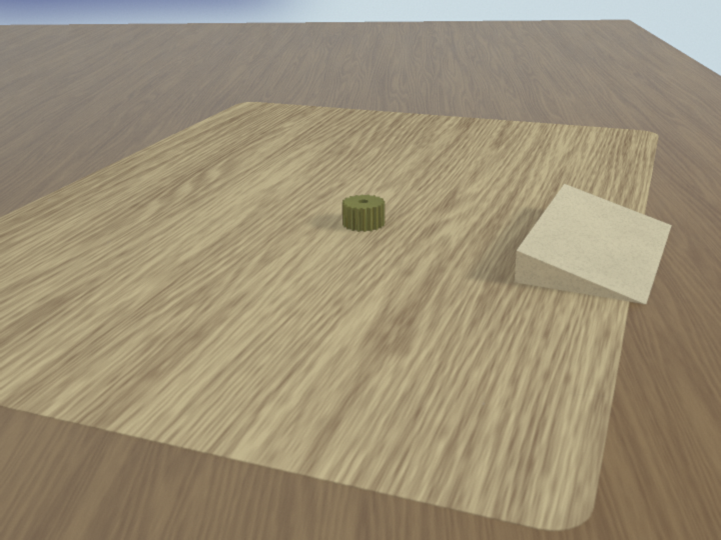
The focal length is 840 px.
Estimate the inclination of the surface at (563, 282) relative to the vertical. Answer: About 0 degrees
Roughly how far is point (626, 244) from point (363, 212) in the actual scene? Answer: About 16 cm
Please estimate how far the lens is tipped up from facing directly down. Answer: About 65 degrees
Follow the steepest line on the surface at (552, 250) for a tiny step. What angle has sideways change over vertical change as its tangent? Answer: About 75 degrees
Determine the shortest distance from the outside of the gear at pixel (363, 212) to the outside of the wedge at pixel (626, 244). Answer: About 10 cm
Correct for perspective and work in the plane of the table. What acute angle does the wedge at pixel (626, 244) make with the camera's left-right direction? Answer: About 65 degrees
